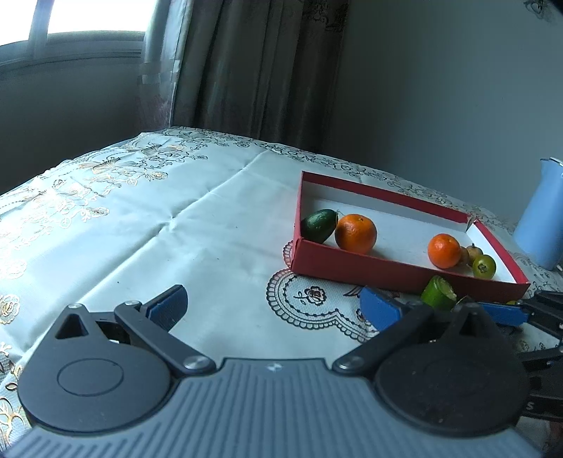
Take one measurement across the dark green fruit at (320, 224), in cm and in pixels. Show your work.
Physical span ≈ 3.2 cm
Opposite edges: (302, 219), (334, 229)
Span in pixels = √((334 - 302)² + (229 - 219)²) = 34 px
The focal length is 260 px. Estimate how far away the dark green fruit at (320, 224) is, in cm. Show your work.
Distance = focal length × physical span / span in pixels = 260 × 3.2 / 34 = 24.5 cm
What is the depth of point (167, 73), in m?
0.598
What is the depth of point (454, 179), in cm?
94.6
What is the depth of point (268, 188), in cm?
36.9
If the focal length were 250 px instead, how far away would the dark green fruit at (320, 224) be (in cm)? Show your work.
Distance = focal length × physical span / span in pixels = 250 × 3.2 / 34 = 23.5 cm
